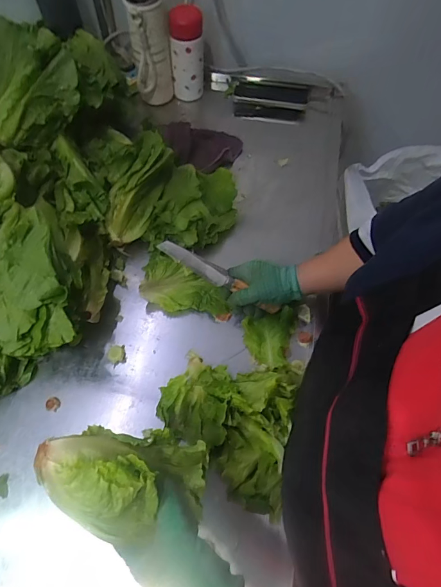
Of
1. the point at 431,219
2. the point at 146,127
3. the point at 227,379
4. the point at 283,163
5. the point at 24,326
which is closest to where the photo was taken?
the point at 431,219

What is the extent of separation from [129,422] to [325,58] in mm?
860

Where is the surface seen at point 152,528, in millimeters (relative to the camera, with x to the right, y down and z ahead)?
(-58, 200, 304)

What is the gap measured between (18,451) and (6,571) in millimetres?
139

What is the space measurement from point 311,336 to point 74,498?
396mm

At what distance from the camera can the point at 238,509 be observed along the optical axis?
0.460 meters

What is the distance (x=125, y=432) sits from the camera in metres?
0.513

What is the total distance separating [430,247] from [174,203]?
0.431 metres

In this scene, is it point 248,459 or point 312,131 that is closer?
point 248,459

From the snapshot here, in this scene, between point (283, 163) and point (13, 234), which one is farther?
point (283, 163)

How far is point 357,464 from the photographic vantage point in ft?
0.861

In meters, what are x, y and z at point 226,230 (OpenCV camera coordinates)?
(0.009, -0.111, 0.663)

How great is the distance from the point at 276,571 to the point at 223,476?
12.2cm

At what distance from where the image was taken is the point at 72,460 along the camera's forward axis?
0.997 ft

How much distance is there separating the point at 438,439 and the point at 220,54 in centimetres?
107.6

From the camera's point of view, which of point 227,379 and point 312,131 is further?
point 312,131

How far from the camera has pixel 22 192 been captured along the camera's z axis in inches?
20.99

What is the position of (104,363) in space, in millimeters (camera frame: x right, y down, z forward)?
(-177, 108, 556)

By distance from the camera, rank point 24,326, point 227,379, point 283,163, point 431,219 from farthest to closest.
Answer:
point 283,163
point 227,379
point 24,326
point 431,219

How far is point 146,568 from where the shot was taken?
29.3 cm

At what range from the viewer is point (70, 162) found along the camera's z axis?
1.926 ft

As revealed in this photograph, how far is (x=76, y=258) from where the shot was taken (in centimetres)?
51.0

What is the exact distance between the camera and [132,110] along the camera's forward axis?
79.0 cm
